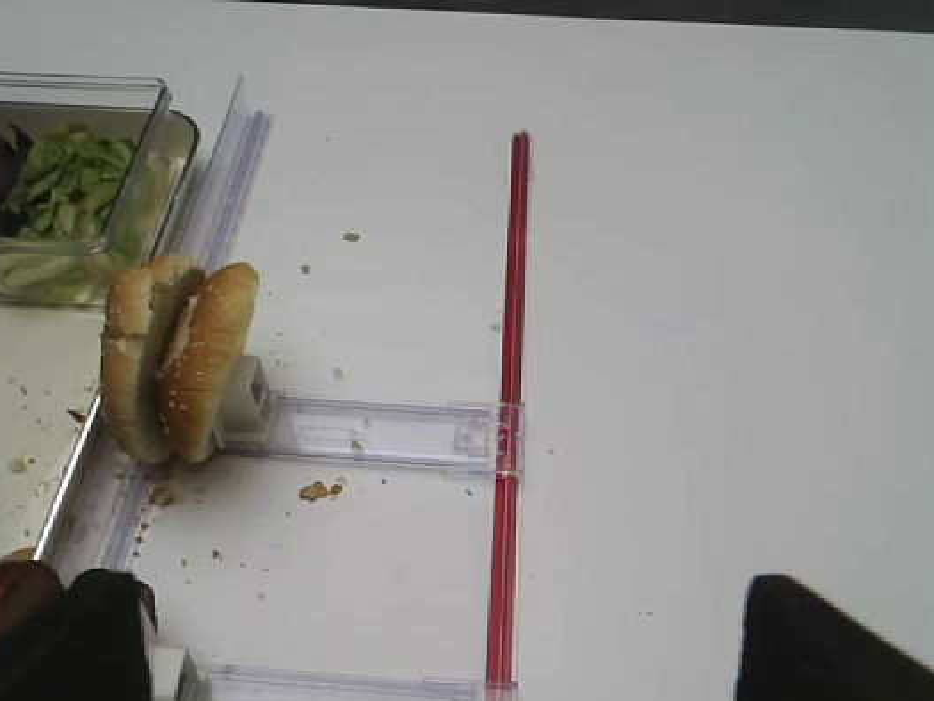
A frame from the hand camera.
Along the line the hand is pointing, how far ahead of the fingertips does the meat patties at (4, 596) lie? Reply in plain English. In the pointing direction, the distance still to close between the jaws and the meat patties at (4, 596) is 15.3 cm.
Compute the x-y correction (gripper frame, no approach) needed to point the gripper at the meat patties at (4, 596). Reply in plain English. To center the meat patties at (4, 596) on the tool axis, the gripper moves 14.8 cm left and 9.7 cm down.
